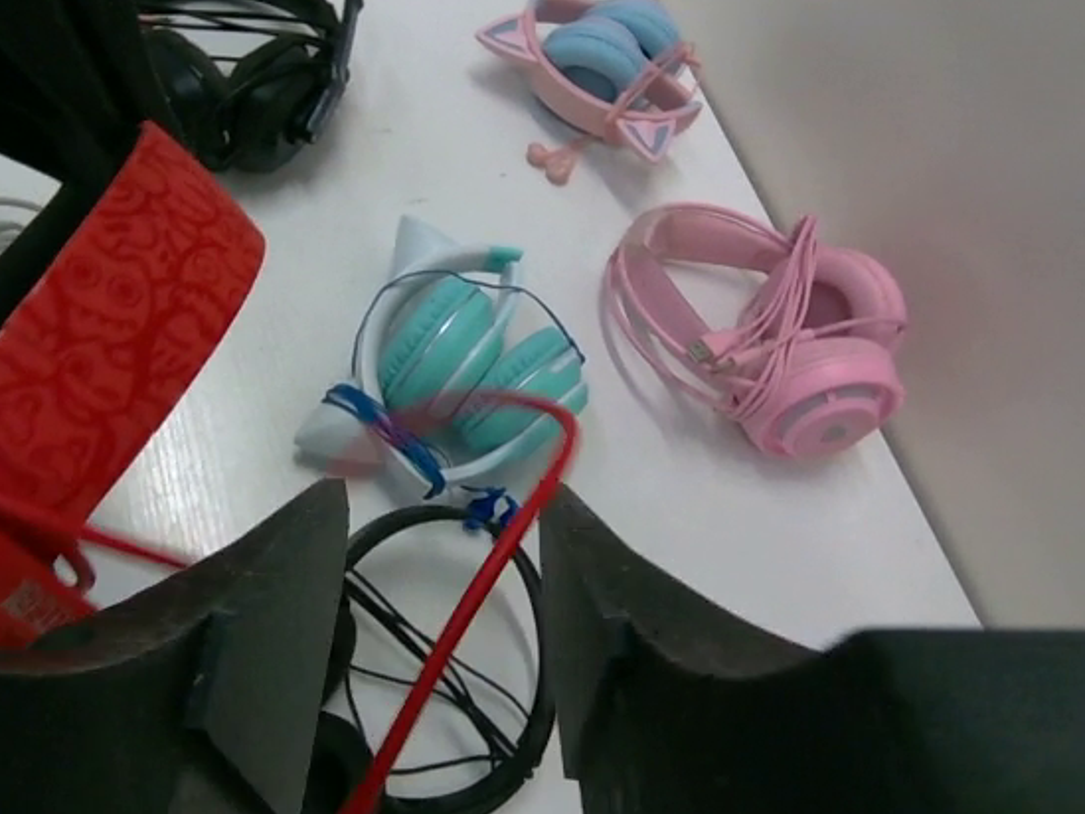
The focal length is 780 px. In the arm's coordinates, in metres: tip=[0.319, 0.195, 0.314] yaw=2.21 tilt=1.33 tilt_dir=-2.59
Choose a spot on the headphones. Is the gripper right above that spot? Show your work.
Headphones: pixel (801, 374)
Where the gripper would land: (267, 667)
Gap right in the image ≈ 0.302 m
Gap up in the image ≈ 0.182 m
Image right, in the arm's axes = (cos(yaw), sin(yaw)) = (cos(2.21), sin(2.21)) = (-0.597, 0.803)
Image up, in the arm's axes = (-sin(yaw), cos(yaw)) = (-0.803, -0.597)
Move = gap right · image right + gap up · image up = 0.302 · (-0.597, 0.803) + 0.182 · (-0.803, -0.597) = (-0.326, 0.134) m
Target = tip + move = (0.319, 0.195) + (-0.326, 0.134) = (-0.007, 0.329) m
Length of the move = √((-0.326)² + 0.134²) = 0.352 m
Lined up (within 0.02 m)? 0.352 ≥ 0.02, so no
